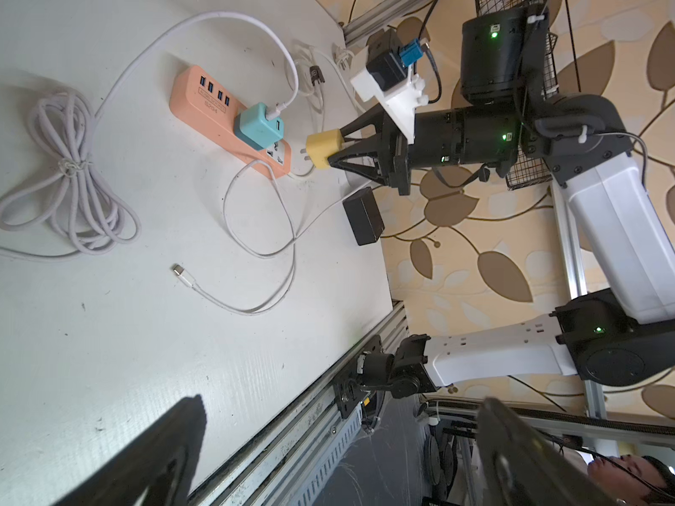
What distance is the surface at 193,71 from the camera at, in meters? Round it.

0.30 meters.

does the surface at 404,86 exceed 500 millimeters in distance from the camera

No.

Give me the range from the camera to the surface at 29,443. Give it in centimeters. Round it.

19 centimeters.

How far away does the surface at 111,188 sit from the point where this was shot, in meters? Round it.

0.25 meters.

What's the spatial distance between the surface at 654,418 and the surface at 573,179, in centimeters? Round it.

65 centimeters.

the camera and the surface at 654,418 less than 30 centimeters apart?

No.

